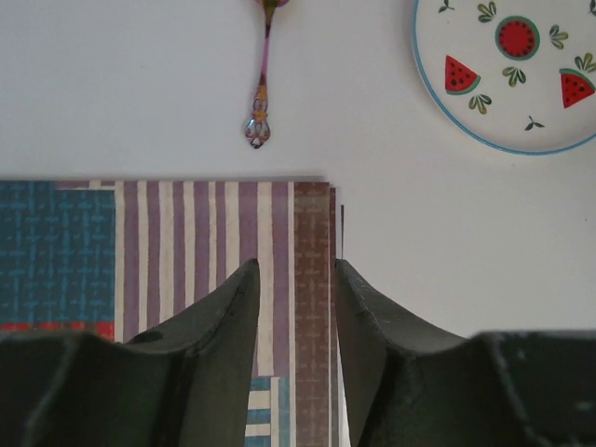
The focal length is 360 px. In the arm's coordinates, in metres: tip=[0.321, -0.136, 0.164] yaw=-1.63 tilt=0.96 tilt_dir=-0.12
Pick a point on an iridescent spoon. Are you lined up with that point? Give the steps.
Iridescent spoon: at (257, 132)
Where the gripper would land if lowered vertically: (282, 261)
Error right in the image ≈ -0.020 m
Error up in the image ≈ 0.107 m
Image right, in the arm's axes = (cos(yaw), sin(yaw)) = (cos(-1.63), sin(-1.63)) = (-0.059, -0.998)
Image up, in the arm's axes = (-sin(yaw), cos(yaw)) = (0.998, -0.059)
Move = error right × image right + error up × image up = -0.020 × (-0.059, -0.998) + 0.107 × (0.998, -0.059) = (0.108, 0.014) m
Target = tip + move = (0.321, -0.136) + (0.108, 0.014) = (0.429, -0.122) m
Length of the move = √(0.108² + 0.014²) = 0.109 m
Lined up (within 0.02 m)? 0.109 ≥ 0.02, so no
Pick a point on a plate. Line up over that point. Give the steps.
Plate: at (507, 65)
Where the gripper would land if lowered vertically: (282, 261)
Error right in the image ≈ 0.199 m
Error up in the image ≈ 0.170 m
Image right, in the arm's axes = (cos(yaw), sin(yaw)) = (cos(-1.63), sin(-1.63)) = (-0.059, -0.998)
Image up, in the arm's axes = (-sin(yaw), cos(yaw)) = (0.998, -0.059)
Move = error right × image right + error up × image up = 0.199 × (-0.059, -0.998) + 0.170 × (0.998, -0.059) = (0.158, -0.209) m
Target = tip + move = (0.321, -0.136) + (0.158, -0.209) = (0.479, -0.345) m
Length of the move = √(0.158² + (-0.209)²) = 0.262 m
Lined up to begin with (within 0.02 m)? 0.262 ≥ 0.02, so no
